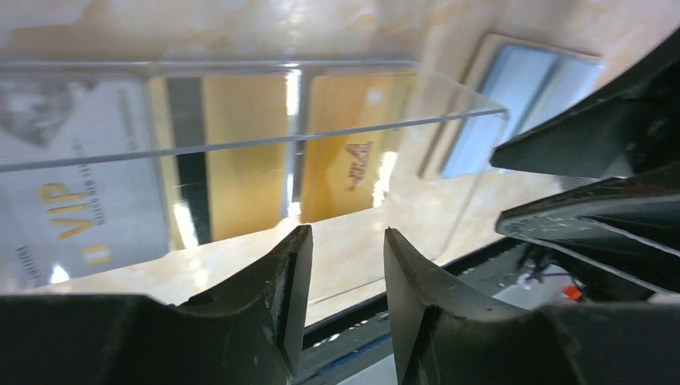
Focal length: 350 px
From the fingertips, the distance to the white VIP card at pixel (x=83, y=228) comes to 11.4 cm.
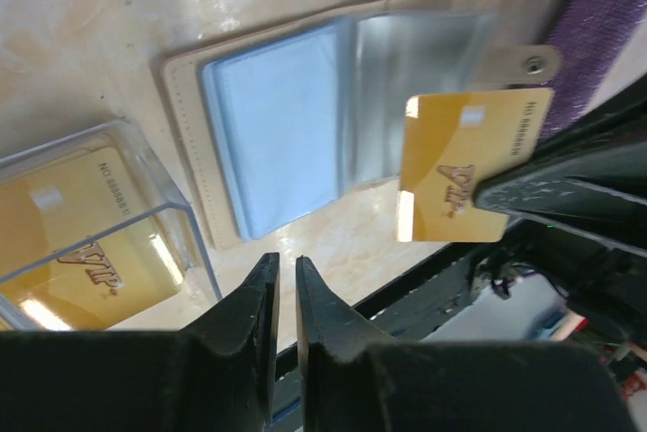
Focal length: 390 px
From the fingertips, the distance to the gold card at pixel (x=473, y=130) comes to 9.6 cm.
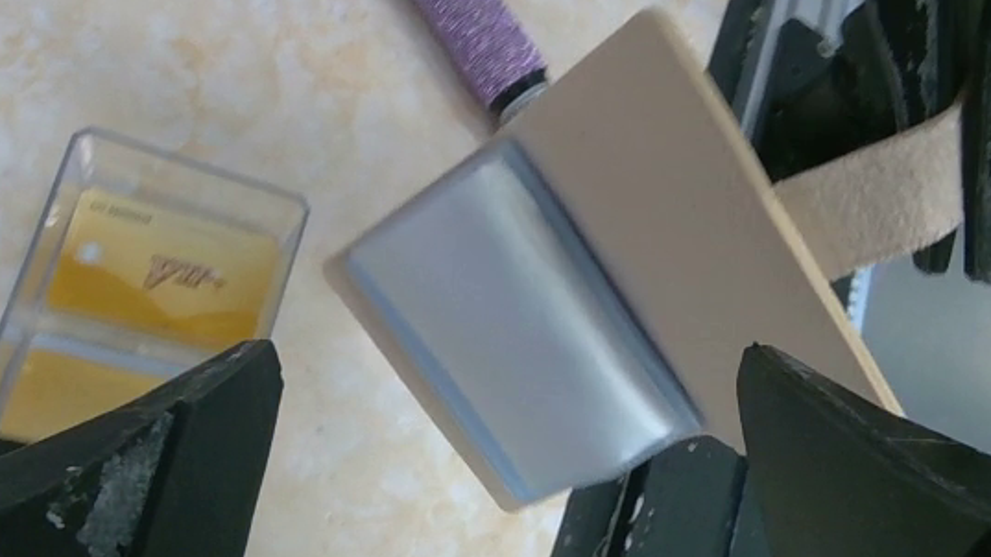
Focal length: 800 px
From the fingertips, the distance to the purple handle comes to 33.0 cm.
